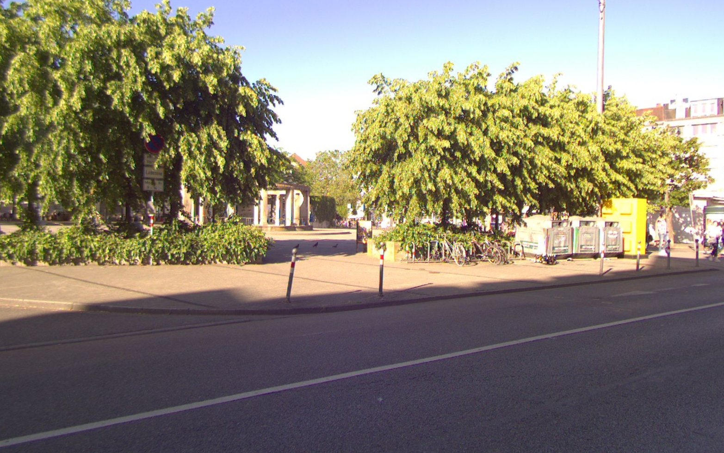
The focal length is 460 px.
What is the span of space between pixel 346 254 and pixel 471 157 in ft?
18.7

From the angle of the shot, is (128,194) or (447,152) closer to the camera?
(128,194)

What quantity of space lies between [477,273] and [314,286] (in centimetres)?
485

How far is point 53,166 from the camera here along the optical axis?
1147 cm

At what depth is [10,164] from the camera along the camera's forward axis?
462 inches

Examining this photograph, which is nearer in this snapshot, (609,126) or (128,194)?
(128,194)

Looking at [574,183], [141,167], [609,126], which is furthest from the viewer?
[574,183]

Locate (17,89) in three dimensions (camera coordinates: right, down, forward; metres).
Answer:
(-8.67, -3.30, 11.03)

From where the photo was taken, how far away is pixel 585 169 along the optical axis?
18.8m

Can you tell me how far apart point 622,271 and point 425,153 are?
269 inches

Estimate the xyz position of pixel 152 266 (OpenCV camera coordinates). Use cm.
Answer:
(-570, 103, 1220)

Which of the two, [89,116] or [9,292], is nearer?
[9,292]

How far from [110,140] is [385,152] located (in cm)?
945

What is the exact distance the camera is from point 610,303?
856cm

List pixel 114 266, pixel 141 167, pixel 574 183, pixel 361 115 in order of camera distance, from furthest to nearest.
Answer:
pixel 574 183 → pixel 361 115 → pixel 141 167 → pixel 114 266

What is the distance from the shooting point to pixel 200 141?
12.4 metres

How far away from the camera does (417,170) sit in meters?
14.8

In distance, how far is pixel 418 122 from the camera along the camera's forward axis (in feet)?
50.9

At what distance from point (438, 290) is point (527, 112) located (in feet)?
34.3

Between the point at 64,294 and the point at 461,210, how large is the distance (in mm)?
12193

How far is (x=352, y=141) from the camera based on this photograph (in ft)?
52.4

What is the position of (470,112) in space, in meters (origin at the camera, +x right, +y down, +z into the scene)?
(3.69, -3.73, 15.58)

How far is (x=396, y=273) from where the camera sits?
11958 millimetres
